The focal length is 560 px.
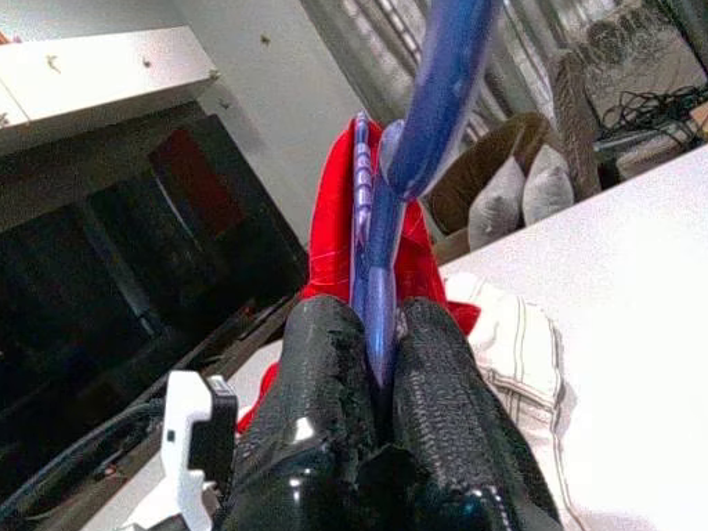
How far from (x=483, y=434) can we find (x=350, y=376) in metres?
0.017

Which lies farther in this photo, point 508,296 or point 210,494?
point 508,296

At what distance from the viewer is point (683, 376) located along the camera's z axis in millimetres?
375

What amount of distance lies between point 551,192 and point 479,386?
4.829 ft

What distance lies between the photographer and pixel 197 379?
26.8 cm

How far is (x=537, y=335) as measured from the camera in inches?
19.52

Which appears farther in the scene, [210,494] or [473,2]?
[210,494]

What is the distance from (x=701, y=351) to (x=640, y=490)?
12.8cm

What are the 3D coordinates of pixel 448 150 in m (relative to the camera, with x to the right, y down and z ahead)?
(0.011, -0.013, 0.066)

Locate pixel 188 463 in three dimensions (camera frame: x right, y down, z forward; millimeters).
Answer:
(-78, 93, 256)

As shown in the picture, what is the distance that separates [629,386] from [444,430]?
38.4cm

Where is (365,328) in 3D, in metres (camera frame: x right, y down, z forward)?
(0.002, 0.009, 0.084)

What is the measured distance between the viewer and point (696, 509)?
0.919 ft

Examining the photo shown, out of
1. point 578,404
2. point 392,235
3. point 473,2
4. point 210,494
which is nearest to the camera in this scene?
point 473,2

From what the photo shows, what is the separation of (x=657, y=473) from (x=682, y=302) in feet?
0.617

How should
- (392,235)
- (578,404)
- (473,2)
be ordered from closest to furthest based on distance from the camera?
(473,2) → (392,235) → (578,404)

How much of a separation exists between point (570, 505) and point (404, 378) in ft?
0.993

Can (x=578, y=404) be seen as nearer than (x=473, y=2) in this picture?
No

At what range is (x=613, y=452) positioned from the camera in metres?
0.346

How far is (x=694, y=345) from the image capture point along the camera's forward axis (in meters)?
0.398

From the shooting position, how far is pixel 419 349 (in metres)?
0.078

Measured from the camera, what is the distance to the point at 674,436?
332 millimetres

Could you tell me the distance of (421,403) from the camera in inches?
2.68
